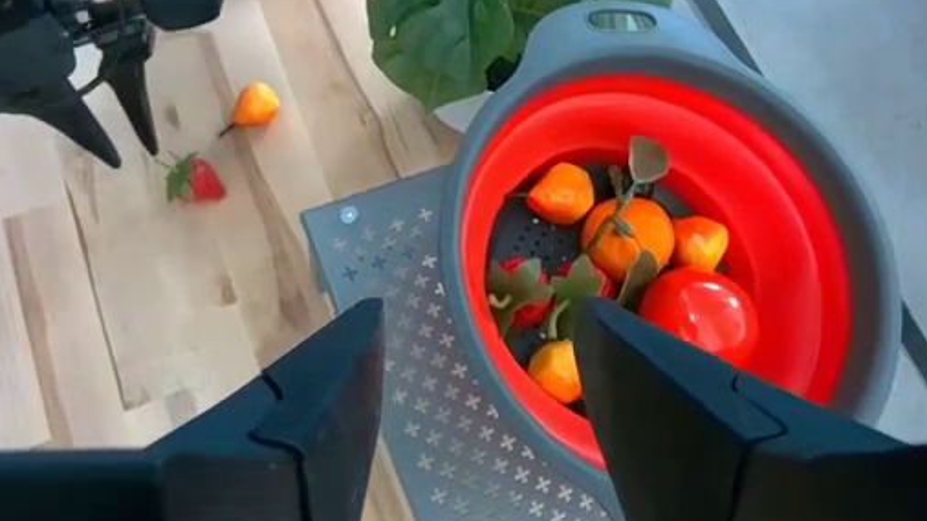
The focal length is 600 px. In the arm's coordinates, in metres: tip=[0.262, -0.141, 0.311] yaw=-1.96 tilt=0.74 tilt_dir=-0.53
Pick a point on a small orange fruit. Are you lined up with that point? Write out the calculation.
Small orange fruit: at (552, 365)
Going straight down, the gripper lands at: (409, 412)
Gap right in the image ≈ 0.061 m
Gap up in the image ≈ 0.017 m
Image right, in the arm's axes = (cos(yaw), sin(yaw)) = (cos(-1.96), sin(-1.96)) = (-0.379, -0.925)
Image up, in the arm's axes = (-sin(yaw), cos(yaw)) = (0.925, -0.379)
Move = gap right × image right + gap up × image up = 0.061 × (-0.379, -0.925) + 0.017 × (0.925, -0.379) = (-0.007, -0.063) m
New position = tip + move = (0.262, -0.141) + (-0.007, -0.063) = (0.255, -0.204) m
Length of the move = √((-0.007)² + (-0.063)²) = 0.063 m
Lined up (within 0.02 m)? 0.063 ≥ 0.02, so no
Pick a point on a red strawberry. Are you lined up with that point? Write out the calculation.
Red strawberry: at (193, 182)
Going straight down, the gripper lands at: (409, 412)
Gap right in the image ≈ -0.151 m
Gap up in the image ≈ 0.167 m
Image right, in the arm's axes = (cos(yaw), sin(yaw)) = (cos(-1.96), sin(-1.96)) = (-0.379, -0.925)
Image up, in the arm's axes = (-sin(yaw), cos(yaw)) = (0.925, -0.379)
Move = gap right × image right + gap up × image up = -0.151 × (-0.379, -0.925) + 0.167 × (0.925, -0.379) = (0.212, 0.076) m
New position = tip + move = (0.262, -0.141) + (0.212, 0.076) = (0.474, -0.065) m
Length of the move = √(0.212² + 0.076²) = 0.225 m
Lined up (within 0.02 m)? 0.225 ≥ 0.02, so no
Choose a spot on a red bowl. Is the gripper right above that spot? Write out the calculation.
Red bowl: at (739, 178)
Going straight down, the gripper lands at: (409, 412)
Gap right in the image ≈ 0.161 m
Gap up in the image ≈ 0.110 m
Image right, in the arm's axes = (cos(yaw), sin(yaw)) = (cos(-1.96), sin(-1.96)) = (-0.379, -0.925)
Image up, in the arm's axes = (-sin(yaw), cos(yaw)) = (0.925, -0.379)
Move = gap right × image right + gap up × image up = 0.161 × (-0.379, -0.925) + 0.110 × (0.925, -0.379) = (0.041, -0.191) m
New position = tip + move = (0.262, -0.141) + (0.041, -0.191) = (0.303, -0.332) m
Length of the move = √(0.041² + (-0.191)²) = 0.195 m
Lined up (within 0.02 m)? 0.195 ≥ 0.02, so no
